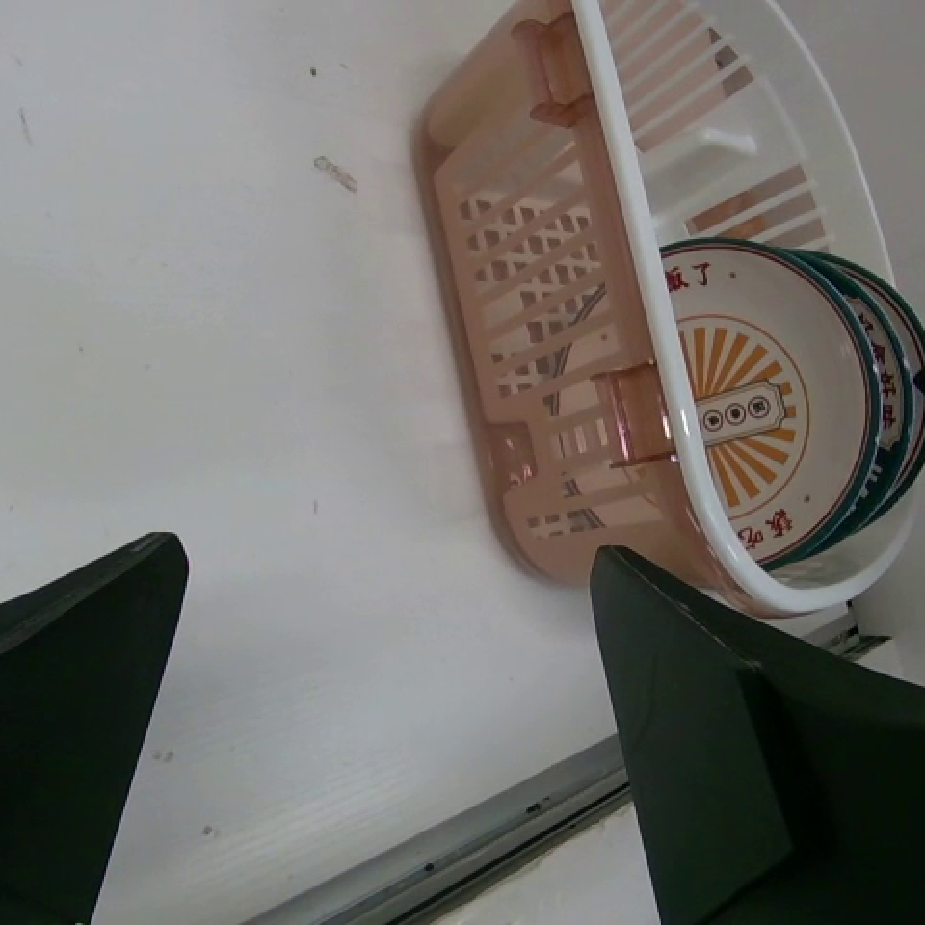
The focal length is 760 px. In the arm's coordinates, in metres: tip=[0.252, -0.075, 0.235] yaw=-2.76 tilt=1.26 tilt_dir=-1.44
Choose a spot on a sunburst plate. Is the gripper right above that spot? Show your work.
Sunburst plate: at (748, 415)
Going straight down, the gripper lands at: (79, 625)
Error right in the picture ≈ 0.313 m
Error up in the picture ≈ 0.127 m
Picture right, in the arm's axes = (cos(yaw), sin(yaw)) = (cos(-2.76), sin(-2.76)) = (-0.928, -0.372)
Picture up, in the arm's axes = (-sin(yaw), cos(yaw)) = (0.372, -0.928)
Move = error right * picture right + error up * picture up = 0.313 * (-0.928, -0.372) + 0.127 * (0.372, -0.928) = (-0.243, -0.234) m
New position = tip + move = (0.252, -0.075) + (-0.243, -0.234) = (0.009, -0.309) m
Distance to move = sqrt((-0.243)^2 + (-0.234)^2) = 0.337 m
Lined up (within 0.02 m)? 0.337 >= 0.02, so no
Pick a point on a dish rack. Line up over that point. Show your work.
Dish rack: at (631, 212)
Going straight down, the gripper lands at: (79, 625)
Error right in the picture ≈ 0.177 m
Error up in the picture ≈ 0.186 m
Picture right, in the arm's axes = (cos(yaw), sin(yaw)) = (cos(-2.76), sin(-2.76)) = (-0.928, -0.372)
Picture up, in the arm's axes = (-sin(yaw), cos(yaw)) = (0.372, -0.928)
Move = error right * picture right + error up * picture up = 0.177 * (-0.928, -0.372) + 0.186 * (0.372, -0.928) = (-0.095, -0.238) m
New position = tip + move = (0.252, -0.075) + (-0.095, -0.238) = (0.157, -0.313) m
Distance to move = sqrt((-0.095)^2 + (-0.238)^2) = 0.256 m
Already lined up (within 0.02 m)? 0.256 >= 0.02, so no
